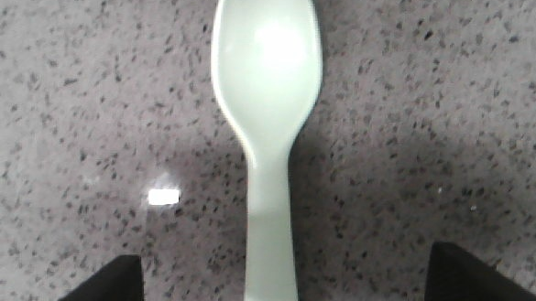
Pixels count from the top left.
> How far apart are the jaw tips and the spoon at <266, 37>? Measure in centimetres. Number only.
6.7
